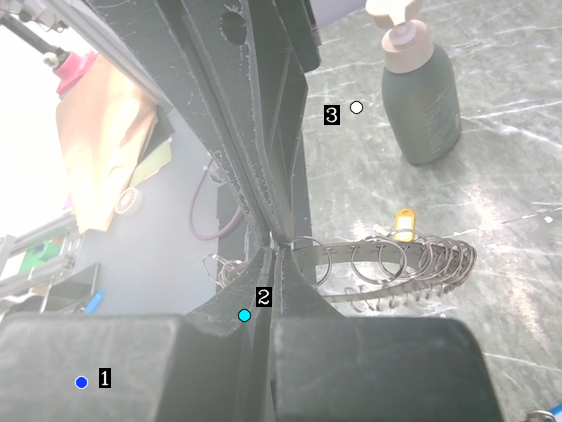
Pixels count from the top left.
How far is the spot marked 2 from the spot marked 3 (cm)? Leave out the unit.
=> 51.3
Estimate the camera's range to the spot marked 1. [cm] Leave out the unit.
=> 3.0
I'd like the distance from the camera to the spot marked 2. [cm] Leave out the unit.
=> 7.6
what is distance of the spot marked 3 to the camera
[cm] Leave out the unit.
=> 54.1
